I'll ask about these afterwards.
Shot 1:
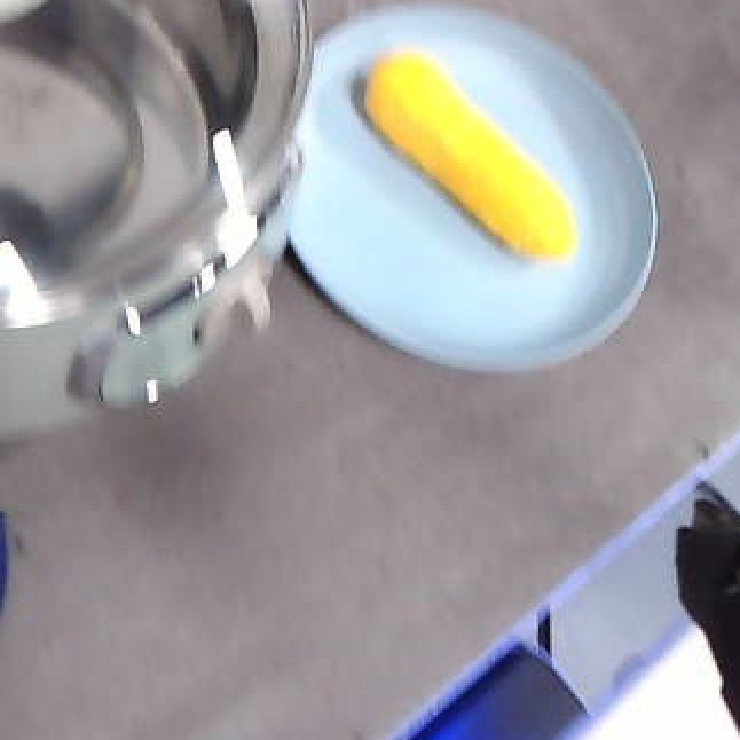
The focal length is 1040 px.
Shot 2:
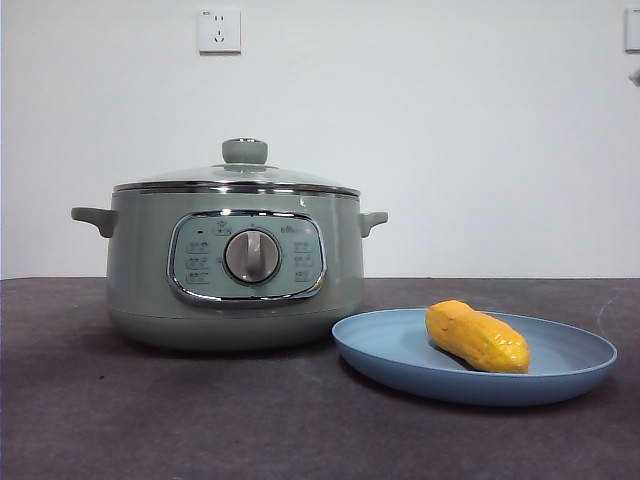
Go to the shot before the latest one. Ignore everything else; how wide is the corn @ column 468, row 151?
41 millimeters
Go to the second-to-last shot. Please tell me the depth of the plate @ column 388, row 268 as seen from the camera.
498 millimeters
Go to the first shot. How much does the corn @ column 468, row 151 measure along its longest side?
137 millimeters
